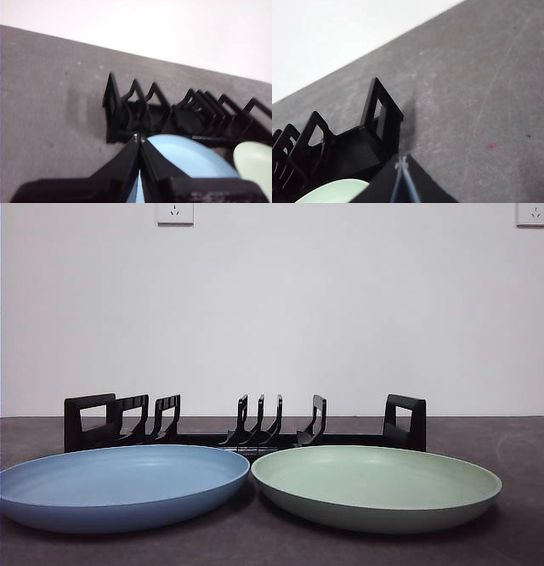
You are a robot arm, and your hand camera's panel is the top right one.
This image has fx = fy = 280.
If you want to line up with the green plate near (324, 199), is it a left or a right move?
Left.

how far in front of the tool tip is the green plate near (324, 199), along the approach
About 13.6 cm.

